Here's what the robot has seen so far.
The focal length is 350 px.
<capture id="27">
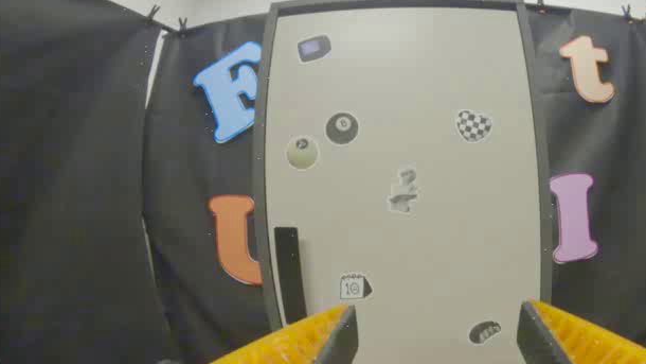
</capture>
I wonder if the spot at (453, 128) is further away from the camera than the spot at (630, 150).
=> no
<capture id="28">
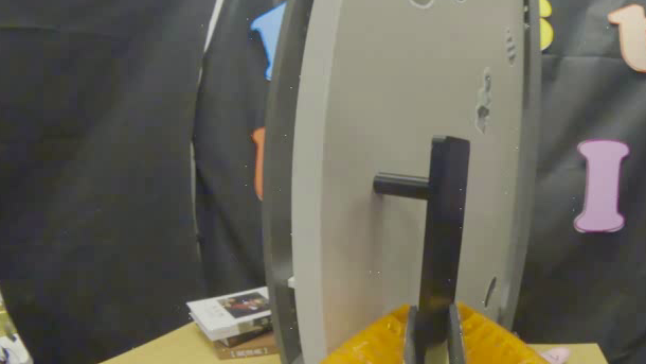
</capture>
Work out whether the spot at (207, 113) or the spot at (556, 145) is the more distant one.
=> the spot at (207, 113)
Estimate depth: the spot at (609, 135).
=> approximately 707 millimetres
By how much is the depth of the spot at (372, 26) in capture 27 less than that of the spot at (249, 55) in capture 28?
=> 729 millimetres
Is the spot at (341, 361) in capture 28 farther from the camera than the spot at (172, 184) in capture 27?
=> no
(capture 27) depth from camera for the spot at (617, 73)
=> approximately 803 millimetres
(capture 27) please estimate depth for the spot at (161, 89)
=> approximately 1355 millimetres
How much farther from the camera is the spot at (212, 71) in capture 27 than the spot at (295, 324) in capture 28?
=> 673 millimetres
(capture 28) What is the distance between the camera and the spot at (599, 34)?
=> approximately 683 millimetres
